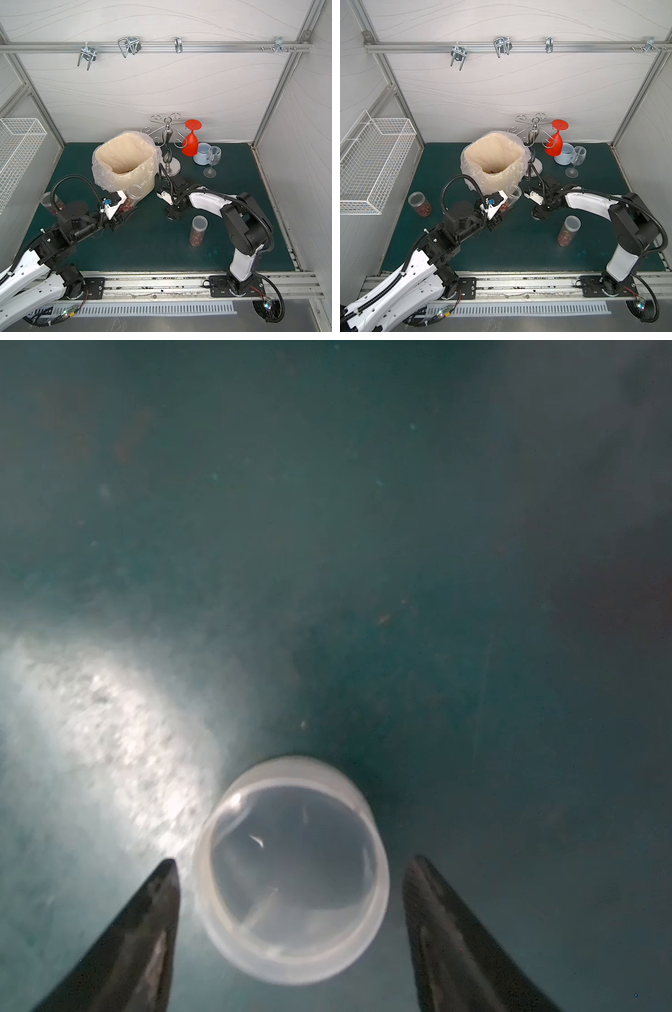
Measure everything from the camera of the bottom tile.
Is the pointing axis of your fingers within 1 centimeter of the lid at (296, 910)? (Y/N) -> N
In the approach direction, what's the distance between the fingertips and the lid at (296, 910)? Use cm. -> around 0.9 centimeters
